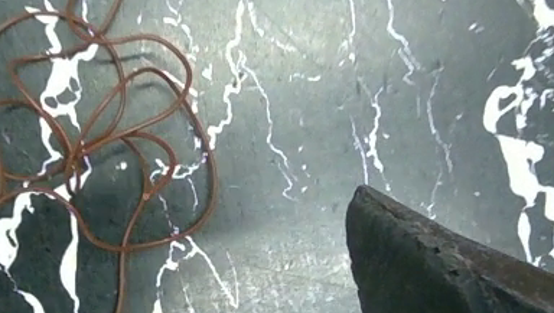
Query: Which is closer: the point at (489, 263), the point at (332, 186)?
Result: The point at (489, 263).
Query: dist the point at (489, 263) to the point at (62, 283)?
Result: 19.2 cm.
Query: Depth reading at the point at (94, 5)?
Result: 24.6 cm.
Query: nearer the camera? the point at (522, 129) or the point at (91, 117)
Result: The point at (91, 117).
